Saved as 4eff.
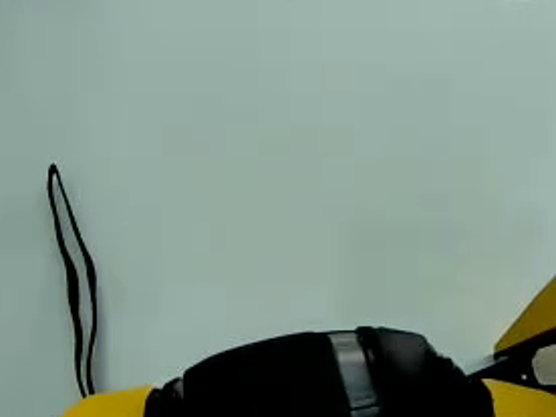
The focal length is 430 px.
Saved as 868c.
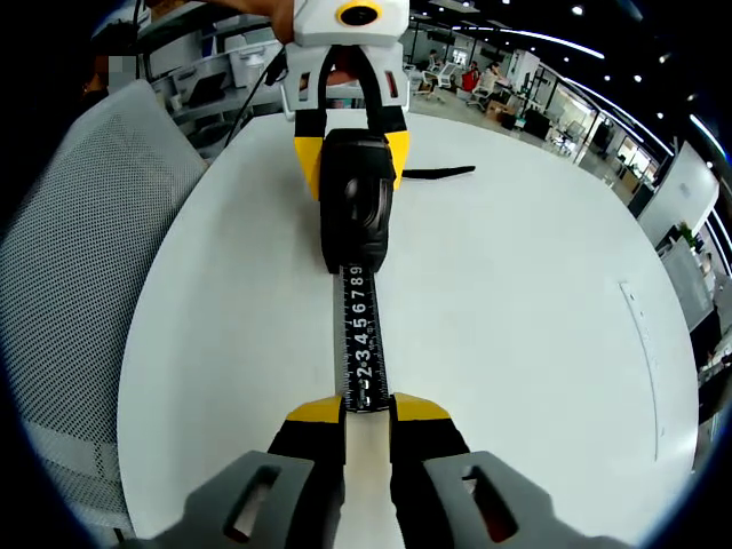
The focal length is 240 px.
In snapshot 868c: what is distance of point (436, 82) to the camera I'd say 303.2 cm.
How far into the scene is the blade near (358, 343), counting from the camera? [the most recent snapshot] It's 13.2 cm away.
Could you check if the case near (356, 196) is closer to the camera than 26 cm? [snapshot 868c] yes
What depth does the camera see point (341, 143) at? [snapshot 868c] Estimated at 12.7 cm.
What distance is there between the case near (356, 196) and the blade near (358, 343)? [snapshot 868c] Roughly 8.5 cm.
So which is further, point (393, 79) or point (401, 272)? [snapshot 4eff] Point (393, 79), by depth.
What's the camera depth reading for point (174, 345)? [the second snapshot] Approximately 12.6 cm.
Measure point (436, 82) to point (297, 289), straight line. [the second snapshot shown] ~469.3 cm
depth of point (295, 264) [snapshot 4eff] 19.6 cm or so.
